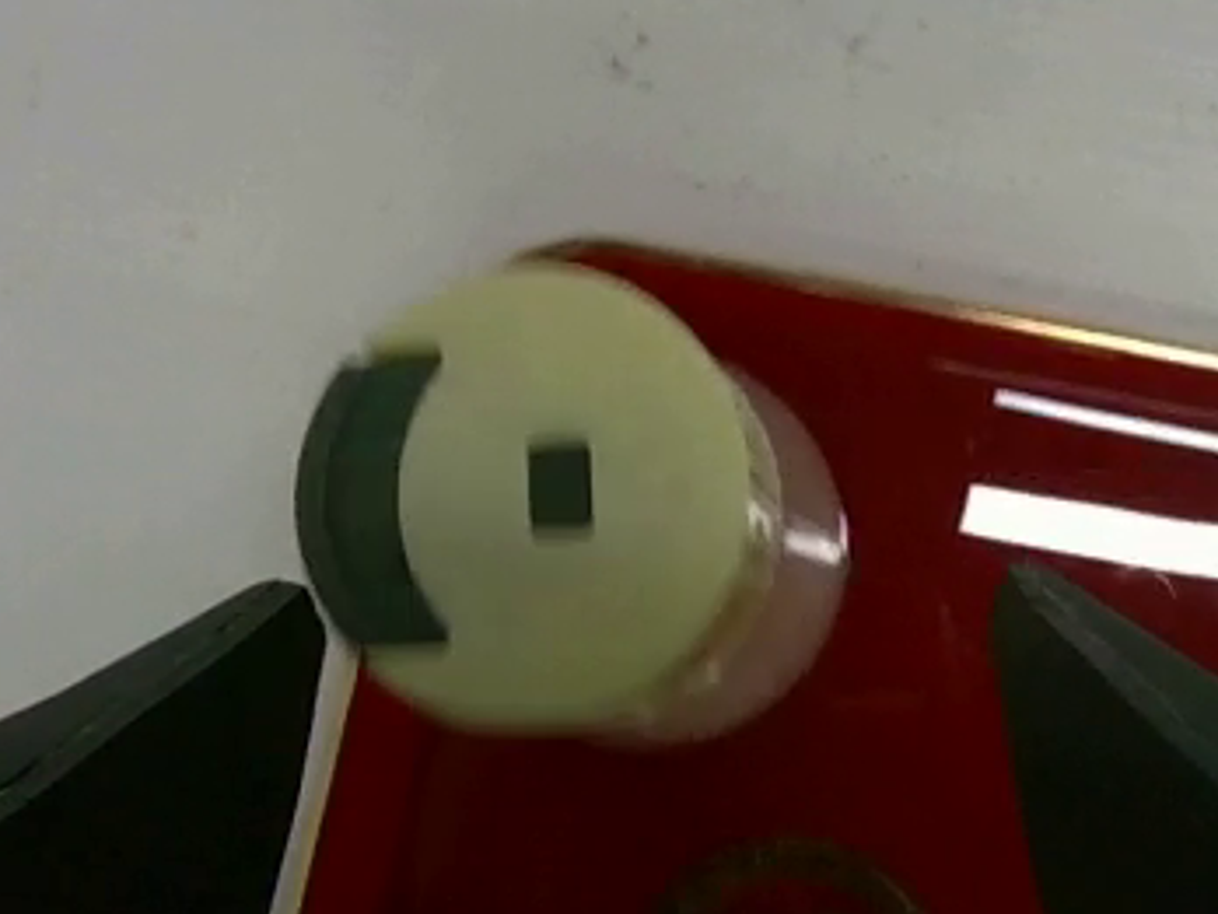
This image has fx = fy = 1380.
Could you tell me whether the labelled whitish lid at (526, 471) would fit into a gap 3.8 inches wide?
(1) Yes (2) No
(1) Yes
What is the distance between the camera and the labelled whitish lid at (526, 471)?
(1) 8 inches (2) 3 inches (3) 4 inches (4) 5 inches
(4) 5 inches
